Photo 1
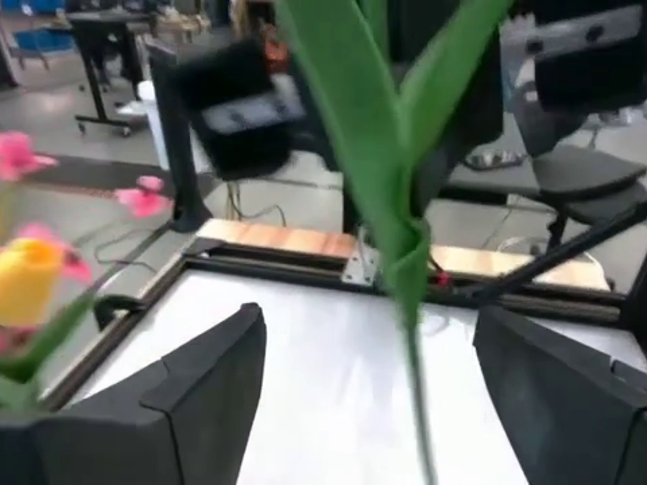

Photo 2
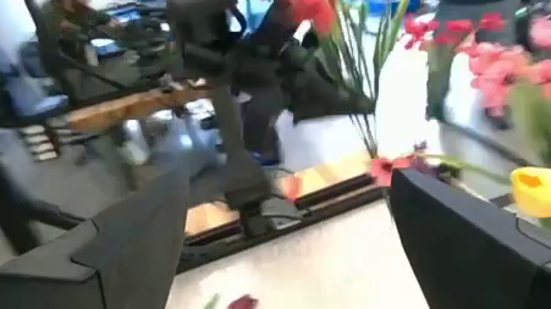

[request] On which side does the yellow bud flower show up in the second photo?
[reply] Right
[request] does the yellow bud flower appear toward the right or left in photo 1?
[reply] Left
